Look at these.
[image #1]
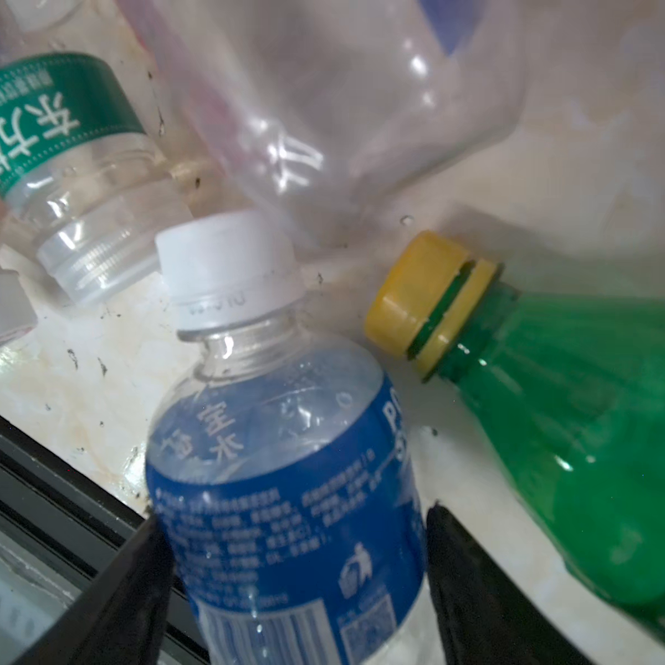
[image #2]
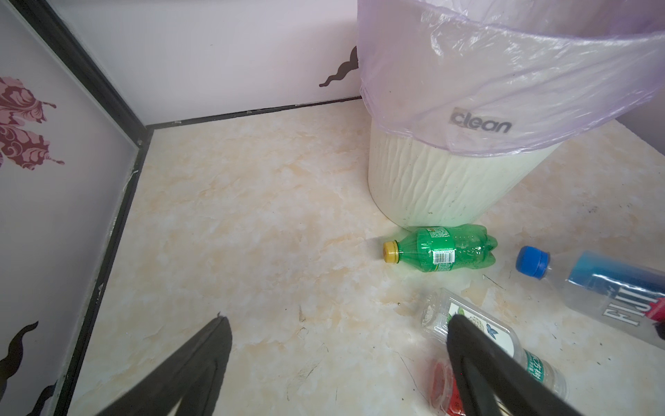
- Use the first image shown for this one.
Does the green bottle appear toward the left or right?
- Right.
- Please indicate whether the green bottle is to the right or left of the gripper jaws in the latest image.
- Right.
